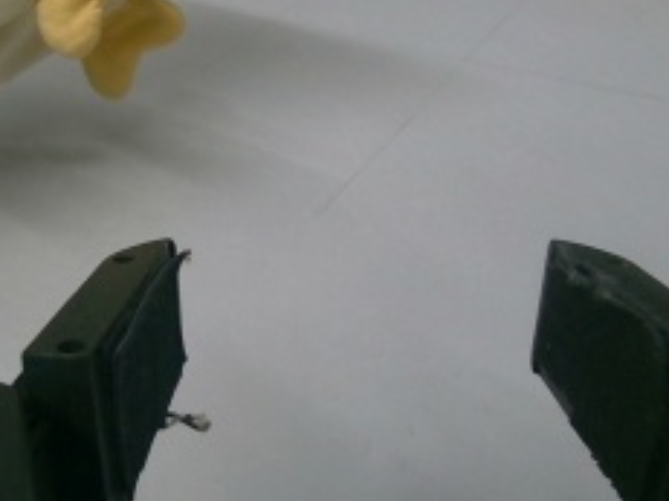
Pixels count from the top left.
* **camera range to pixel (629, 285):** 8.6 centimeters
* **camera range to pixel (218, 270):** 21.8 centimeters
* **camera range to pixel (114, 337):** 7.5 centimeters
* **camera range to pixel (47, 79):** 33.3 centimeters
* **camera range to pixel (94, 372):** 6.9 centimeters
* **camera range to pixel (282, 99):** 30.0 centimeters
